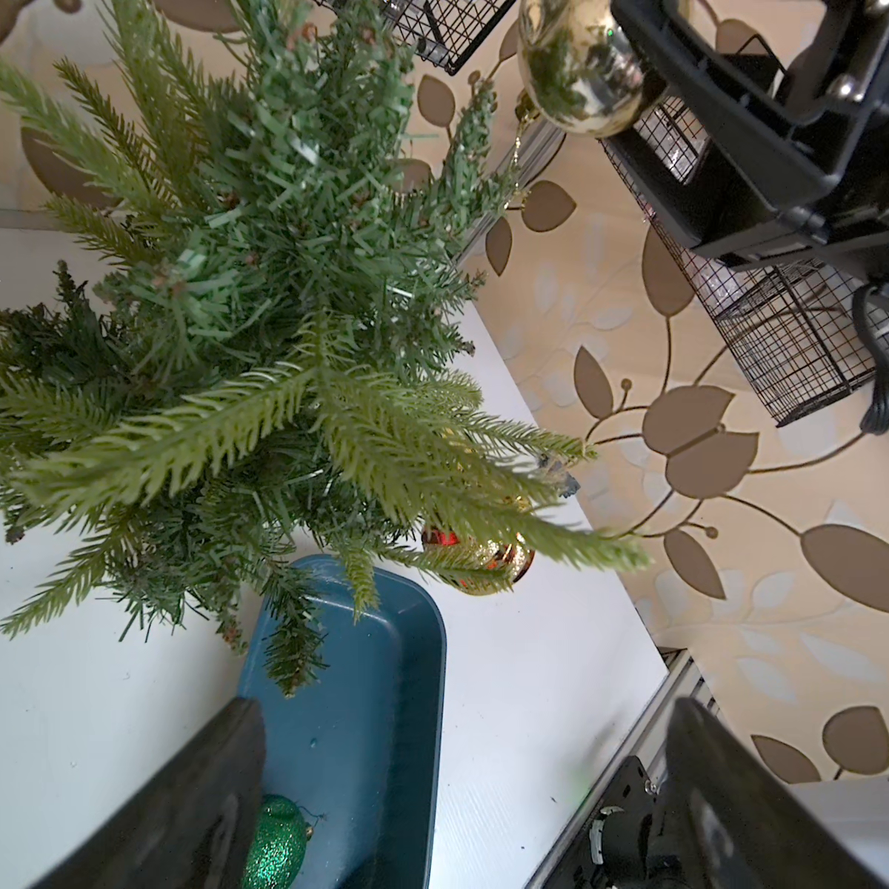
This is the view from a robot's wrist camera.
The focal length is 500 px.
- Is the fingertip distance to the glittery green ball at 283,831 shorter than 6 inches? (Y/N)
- N
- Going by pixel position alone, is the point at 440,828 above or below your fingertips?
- Below
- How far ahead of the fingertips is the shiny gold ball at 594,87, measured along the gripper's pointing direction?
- Approx. 5.8 inches
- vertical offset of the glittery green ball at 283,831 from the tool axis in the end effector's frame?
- Down: 10.8 inches
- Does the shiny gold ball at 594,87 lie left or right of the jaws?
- Right
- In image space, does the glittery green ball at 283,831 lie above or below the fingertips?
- Below
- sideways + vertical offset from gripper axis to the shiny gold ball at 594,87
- Right: 1.8 inches, up: 4.5 inches
